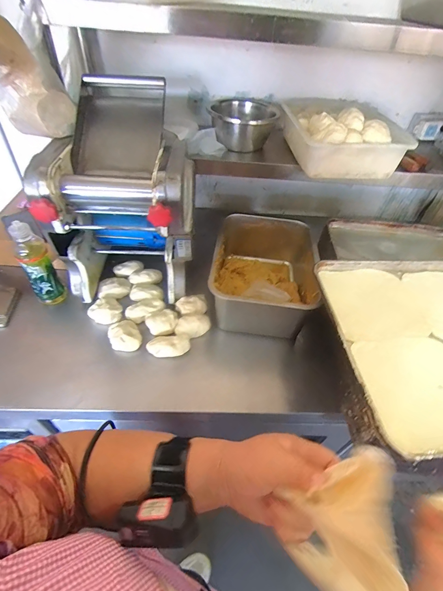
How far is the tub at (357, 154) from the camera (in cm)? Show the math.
Edges: (284, 138), (418, 141)
Actual size ≈ 36.2 cm
Size in pixels = √((418 - 284)² + (141 - 138)²) = 134 px
Focal length ≈ 300 px
Depth = focal length × actual size / size in pixels = 300 × 36.2 / 134 = 81.0 cm
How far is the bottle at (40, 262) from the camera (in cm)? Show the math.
Edges: (17, 220), (55, 305)
Actual size ≈ 22.1 cm
Size in pixels = √((55 - 17)² + (305 - 220)²) = 93 px
Depth = focal length × actual size / size in pixels = 300 × 22.1 / 93 = 71.3 cm
